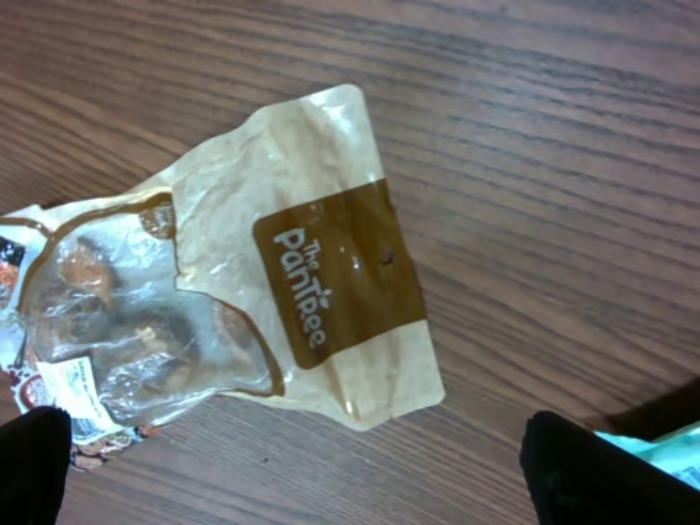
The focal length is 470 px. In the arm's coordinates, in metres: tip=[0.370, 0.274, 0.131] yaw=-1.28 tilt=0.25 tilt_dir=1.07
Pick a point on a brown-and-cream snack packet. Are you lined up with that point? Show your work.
Brown-and-cream snack packet: pixel (213, 283)
Spot straight below the gripper: (348, 273)
Gap right in the image: about -0.059 m
Gap up in the image: about -0.006 m
Image right, in the arm's axes = (cos(yaw), sin(yaw)) = (cos(-1.28), sin(-1.28)) = (0.287, -0.958)
Image up, in the arm's axes = (-sin(yaw), cos(yaw)) = (0.958, 0.287)
Move = gap right * image right + gap up * image up = -0.059 * (0.287, -0.958) + (-0.006) * (0.958, 0.287) = (-0.023, 0.055) m
Goal = tip + move = (0.370, 0.274) + (-0.023, 0.055) = (0.347, 0.329) m
Length of the move = sqrt((-0.023)^2 + 0.055^2) = 0.060 m
Lined up (within 0.02 m)? 0.060 >= 0.02, so no
